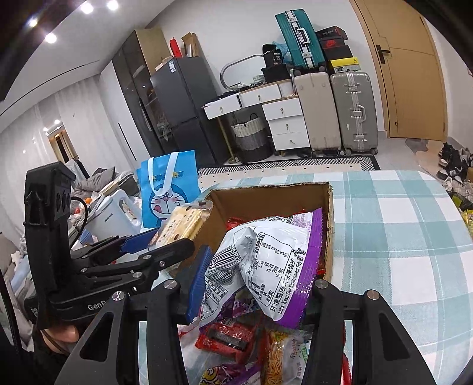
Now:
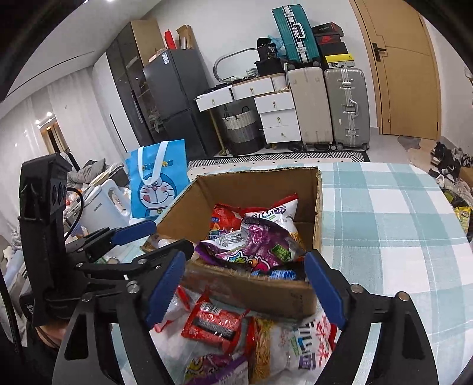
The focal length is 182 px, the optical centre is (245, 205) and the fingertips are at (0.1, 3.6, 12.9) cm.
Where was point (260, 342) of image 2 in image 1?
[273, 353]
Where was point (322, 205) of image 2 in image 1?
[333, 221]
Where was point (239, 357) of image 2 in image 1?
[252, 367]
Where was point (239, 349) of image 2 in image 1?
[252, 359]
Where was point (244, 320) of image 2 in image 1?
[257, 332]
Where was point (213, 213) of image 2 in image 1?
[227, 227]
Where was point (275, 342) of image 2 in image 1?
[287, 353]
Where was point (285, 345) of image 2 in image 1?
[296, 356]
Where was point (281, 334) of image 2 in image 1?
[293, 346]
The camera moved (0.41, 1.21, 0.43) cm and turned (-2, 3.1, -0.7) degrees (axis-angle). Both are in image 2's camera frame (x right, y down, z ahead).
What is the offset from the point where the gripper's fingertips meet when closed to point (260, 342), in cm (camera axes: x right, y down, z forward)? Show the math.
Match in image 1: (273, 353)
Lens distortion: too large to triangulate
Depth ≈ 12.8 cm
Right of the camera ≈ 1.4 cm
Down from the camera ≈ 12.2 cm
From the fingertips = (right, down, depth) - fingertips = (1.4, 12.2, 12.8) - (0.1, 3.6, 12.9) = (1.3, 8.6, -0.1) cm
Would the fingertips close on that exact spot? no
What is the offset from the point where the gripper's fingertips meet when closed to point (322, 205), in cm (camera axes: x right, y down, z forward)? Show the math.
Match in image 1: (333, 221)
Lens distortion: too large to triangulate
Depth ≈ 16.4 cm
Right of the camera ≈ 7.4 cm
Down from the camera ≈ 0.0 cm
From the fingertips = (right, down, depth) - fingertips = (7.4, 0.0, 16.4) - (0.1, 3.6, 12.9) = (7.3, -3.6, 3.5) cm
Would the fingertips close on that exact spot? no
